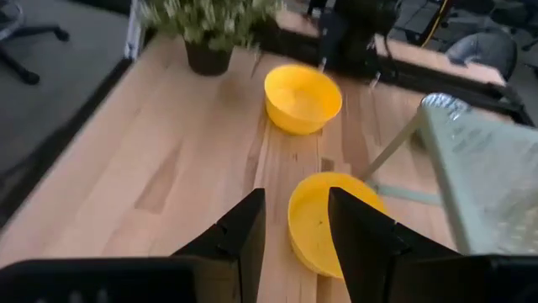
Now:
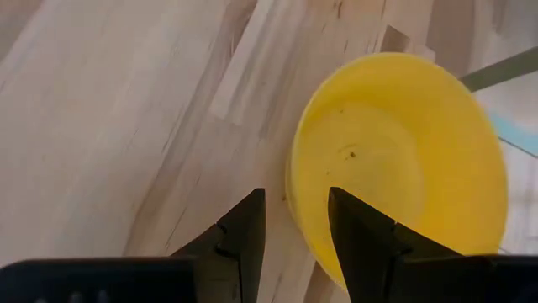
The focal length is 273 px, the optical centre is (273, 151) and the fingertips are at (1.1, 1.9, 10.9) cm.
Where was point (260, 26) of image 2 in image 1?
[261, 171]
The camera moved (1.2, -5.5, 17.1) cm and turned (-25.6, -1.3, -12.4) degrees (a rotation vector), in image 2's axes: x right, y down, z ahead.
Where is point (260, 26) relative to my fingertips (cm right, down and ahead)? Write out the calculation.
Match in image 1: (261, 171)
Lens distortion: small
With the camera's turn undone = (261, 171) rotated by (25.6, 1.3, 12.4) degrees = (276, 42)
Shift in x = 276 - 260 = 16 px
Pixels from centre = 276 - 273 = 3 px
Depth = (focal length * move right - pixels from centre * move ahead) / shift = (273 * 1.2 - 3 * 17.1) / 16 = (327.6 - 51.3) / 16 = 276.3 / 16 = 17.3 cm
Right of the camera = (x - centre x) * depth / focal length = (260 - 273) * 17.3 / 273 = -0.8 cm
Down from the camera = (y - centre y) * depth / focal length = (26 - 151) * 17.3 / 273 = -7.9 cm
From the fingertips = (right, down, depth) - fingertips = (-0.8, -7.9, 17.3) - (1.1, 1.9, 10.9) = (-1.9, -9.8, 6.4) cm
Between the fingers? no
